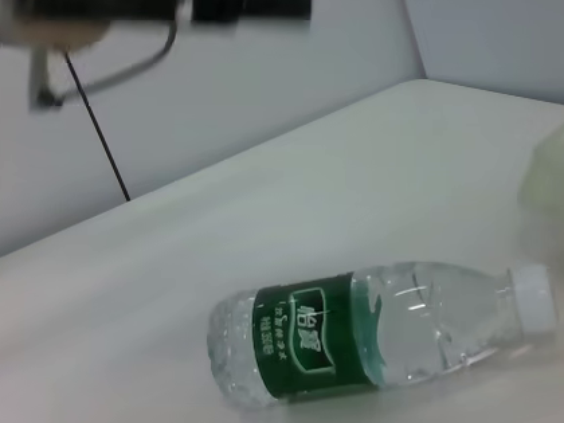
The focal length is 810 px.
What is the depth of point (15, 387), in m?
0.552
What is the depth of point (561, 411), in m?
0.372
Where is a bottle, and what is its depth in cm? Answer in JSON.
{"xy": [406, 324], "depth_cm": 40.3}
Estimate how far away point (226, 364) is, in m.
0.426
